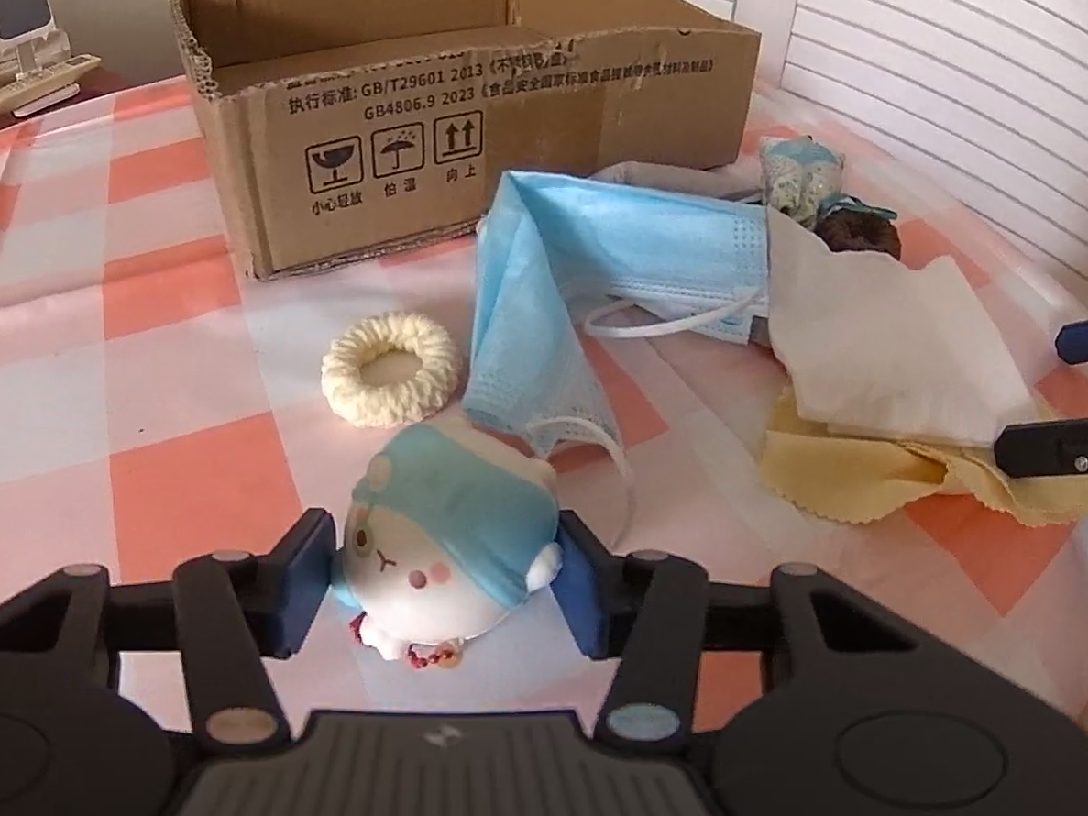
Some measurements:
the small plush toy width estimate - 3.8 centimeters
the yellow cloth @ (854,481) camera distance - 17.1 centimeters
the cardboard box distance from lens - 21.6 centimeters
